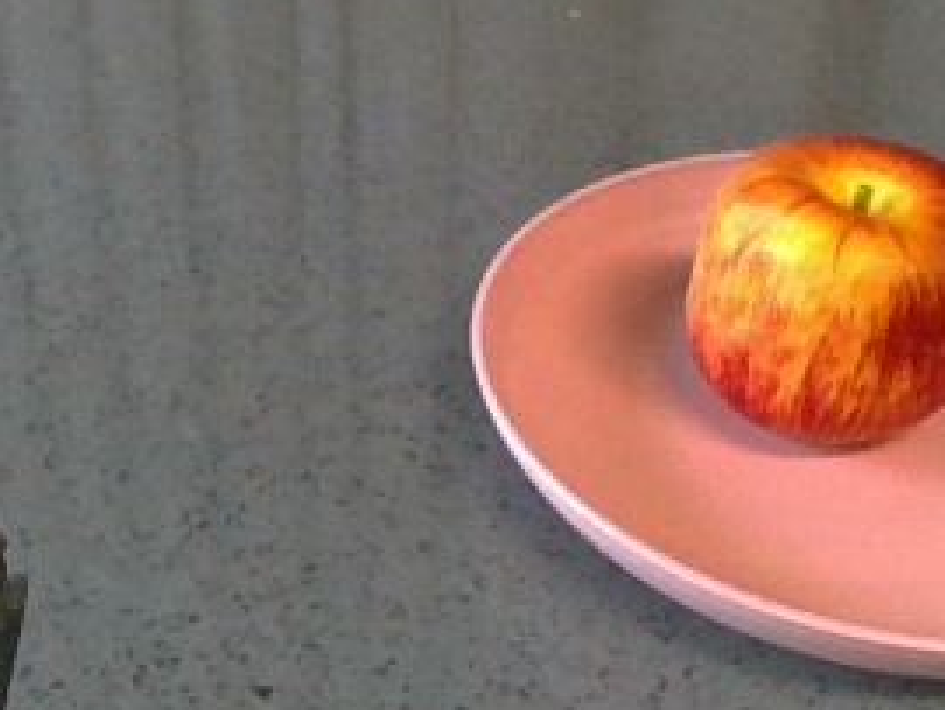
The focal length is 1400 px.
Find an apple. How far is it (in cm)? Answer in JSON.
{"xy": [841, 295], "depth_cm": 30.2}
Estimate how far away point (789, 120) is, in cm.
50.6
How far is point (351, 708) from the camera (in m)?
0.272
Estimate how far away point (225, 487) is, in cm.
32.8
